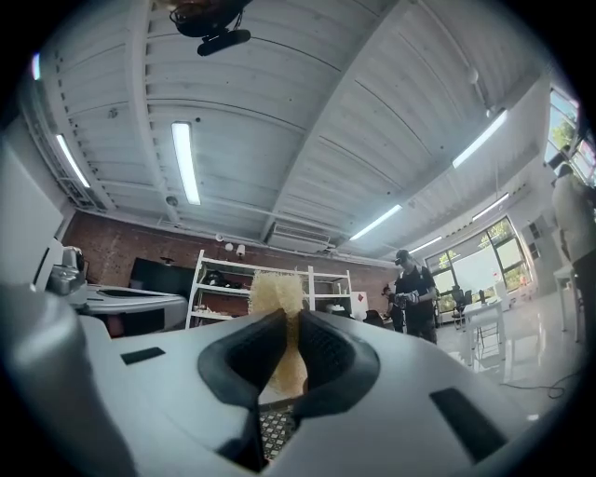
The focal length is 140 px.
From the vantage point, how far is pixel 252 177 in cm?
191.7

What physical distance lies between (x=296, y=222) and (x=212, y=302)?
228.6 centimetres

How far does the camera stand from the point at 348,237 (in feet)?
10.033

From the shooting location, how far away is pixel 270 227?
9.472 feet

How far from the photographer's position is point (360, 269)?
4.156 meters

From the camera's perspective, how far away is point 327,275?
2.826 m

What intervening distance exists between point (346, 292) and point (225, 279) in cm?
255.2

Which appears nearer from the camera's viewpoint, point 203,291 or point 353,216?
point 203,291

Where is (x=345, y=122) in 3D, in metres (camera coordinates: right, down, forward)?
(0.563, -1.325, 1.233)

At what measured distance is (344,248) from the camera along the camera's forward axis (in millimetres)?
4052

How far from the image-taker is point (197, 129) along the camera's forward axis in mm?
1197

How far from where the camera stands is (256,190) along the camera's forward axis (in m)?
2.139

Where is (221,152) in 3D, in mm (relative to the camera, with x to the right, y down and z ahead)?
(-941, -1151, 1509)

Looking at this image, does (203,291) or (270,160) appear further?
(203,291)

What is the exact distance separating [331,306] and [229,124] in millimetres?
3446

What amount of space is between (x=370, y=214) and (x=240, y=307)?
3186 millimetres
